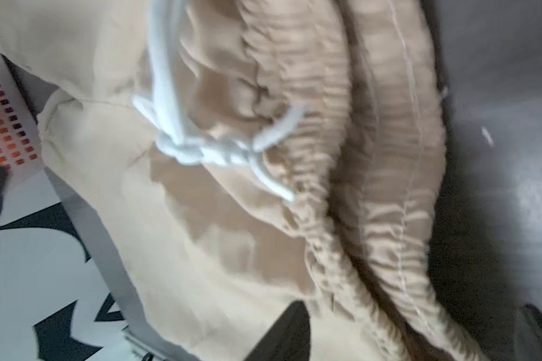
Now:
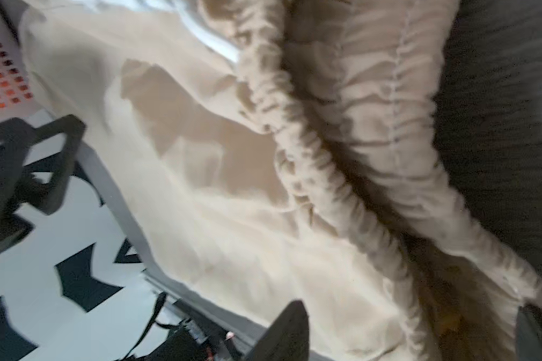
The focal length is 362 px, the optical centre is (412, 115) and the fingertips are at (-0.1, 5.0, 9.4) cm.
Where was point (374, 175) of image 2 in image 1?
[384, 285]
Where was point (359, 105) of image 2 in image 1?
[377, 238]
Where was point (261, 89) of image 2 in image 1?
[313, 222]
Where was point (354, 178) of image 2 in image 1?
[370, 285]
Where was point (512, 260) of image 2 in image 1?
[476, 356]
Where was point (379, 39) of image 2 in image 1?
[391, 192]
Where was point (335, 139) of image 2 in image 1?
[358, 255]
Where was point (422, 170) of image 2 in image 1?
[419, 291]
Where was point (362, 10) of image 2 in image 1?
[379, 166]
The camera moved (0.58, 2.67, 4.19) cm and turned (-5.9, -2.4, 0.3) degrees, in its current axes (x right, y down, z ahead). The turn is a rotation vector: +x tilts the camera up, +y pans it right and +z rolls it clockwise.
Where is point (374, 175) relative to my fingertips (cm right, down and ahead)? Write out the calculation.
In image 1: (384, 285)
Lens distortion: small, but non-square pixels can throw off triangulation
Depth by eye ≈ 9.0 cm
Right of the camera = (x − centre x) × depth / focal length = (374 − 412) × 9.0 / 362 = -0.9 cm
Down from the camera = (y − centre y) × depth / focal length = (175 − 115) × 9.0 / 362 = 1.5 cm
From the fingertips = (right, down, depth) − fingertips = (-0.9, 1.5, 9.0) − (-0.1, 5.0, 9.4) = (-0.8, -3.5, -0.4) cm
If I closed now, would that point be between the fingertips? no
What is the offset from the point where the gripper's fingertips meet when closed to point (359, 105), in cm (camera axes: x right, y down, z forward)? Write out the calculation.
In image 1: (377, 238)
Lens distortion: small, but non-square pixels can throw off triangulation
Depth by eye ≈ 8.7 cm
Right of the camera = (x − centre x) × depth / focal length = (359 − 412) × 8.7 / 362 = -1.3 cm
Down from the camera = (y − centre y) × depth / focal length = (105 − 115) × 8.7 / 362 = -0.2 cm
From the fingertips = (right, down, depth) − fingertips = (-1.3, -0.2, 8.7) − (-0.1, 5.0, 9.4) = (-1.2, -5.2, -0.7) cm
If I closed now, would that point be between the fingertips? no
